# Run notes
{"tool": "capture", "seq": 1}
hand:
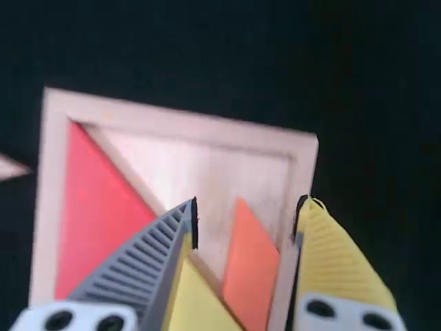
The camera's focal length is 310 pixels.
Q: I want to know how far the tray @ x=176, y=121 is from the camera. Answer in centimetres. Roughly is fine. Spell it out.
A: Fourteen centimetres
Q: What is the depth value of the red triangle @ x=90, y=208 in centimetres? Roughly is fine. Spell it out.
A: Fourteen centimetres
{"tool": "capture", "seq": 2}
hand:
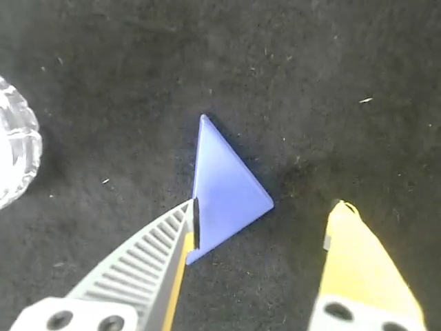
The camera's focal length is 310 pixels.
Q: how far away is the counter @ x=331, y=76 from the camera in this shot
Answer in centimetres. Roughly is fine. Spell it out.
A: Twelve centimetres
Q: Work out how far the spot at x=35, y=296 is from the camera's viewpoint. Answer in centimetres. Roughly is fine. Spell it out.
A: Fifteen centimetres
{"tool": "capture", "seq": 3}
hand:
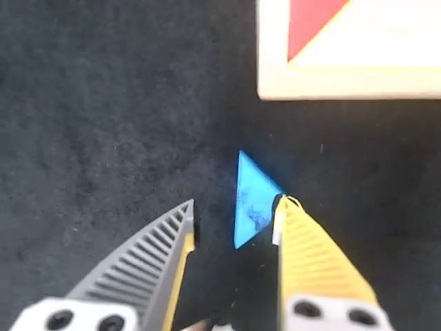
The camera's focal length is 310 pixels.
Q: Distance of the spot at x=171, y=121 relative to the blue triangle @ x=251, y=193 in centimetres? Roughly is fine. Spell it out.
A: Five centimetres
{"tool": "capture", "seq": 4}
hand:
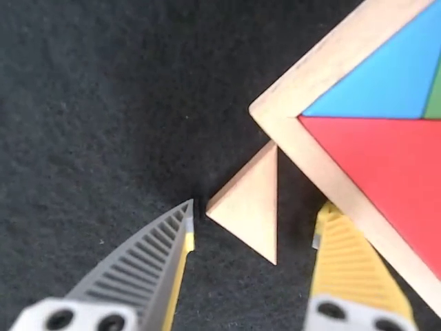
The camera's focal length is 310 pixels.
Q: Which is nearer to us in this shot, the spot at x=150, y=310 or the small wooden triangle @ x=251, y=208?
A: The spot at x=150, y=310
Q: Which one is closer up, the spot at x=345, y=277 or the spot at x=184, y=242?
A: The spot at x=345, y=277
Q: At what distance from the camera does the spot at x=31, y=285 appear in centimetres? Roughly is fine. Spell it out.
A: Thirteen centimetres
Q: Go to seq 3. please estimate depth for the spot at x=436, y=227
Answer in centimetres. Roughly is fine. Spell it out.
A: Sixteen centimetres
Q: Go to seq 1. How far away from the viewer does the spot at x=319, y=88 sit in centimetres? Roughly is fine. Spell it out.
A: Fifteen centimetres
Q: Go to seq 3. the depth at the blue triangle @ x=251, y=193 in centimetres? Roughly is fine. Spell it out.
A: Fifteen centimetres
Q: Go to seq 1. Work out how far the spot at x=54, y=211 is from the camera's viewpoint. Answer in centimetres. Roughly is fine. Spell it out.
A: Thirteen centimetres
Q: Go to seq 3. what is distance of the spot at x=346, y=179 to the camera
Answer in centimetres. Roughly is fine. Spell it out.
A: Fifteen centimetres
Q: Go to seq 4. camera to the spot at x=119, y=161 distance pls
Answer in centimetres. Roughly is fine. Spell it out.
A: Eleven centimetres
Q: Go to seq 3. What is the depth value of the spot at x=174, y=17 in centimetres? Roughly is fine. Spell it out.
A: Twelve centimetres
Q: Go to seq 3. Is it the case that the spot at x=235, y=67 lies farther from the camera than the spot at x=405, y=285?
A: No
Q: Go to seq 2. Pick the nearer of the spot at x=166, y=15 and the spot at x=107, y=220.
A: The spot at x=166, y=15
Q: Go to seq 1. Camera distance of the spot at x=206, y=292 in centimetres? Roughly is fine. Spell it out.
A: Fifteen centimetres
